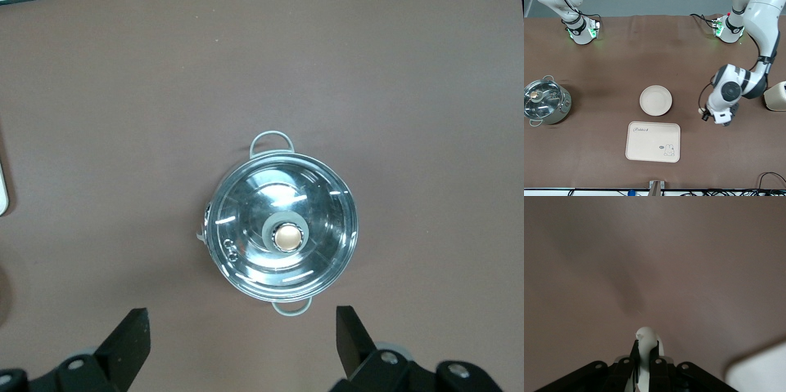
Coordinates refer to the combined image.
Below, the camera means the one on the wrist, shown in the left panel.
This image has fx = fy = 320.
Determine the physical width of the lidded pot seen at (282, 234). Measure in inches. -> 9.5in
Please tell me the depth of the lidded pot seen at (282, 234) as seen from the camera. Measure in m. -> 0.450m
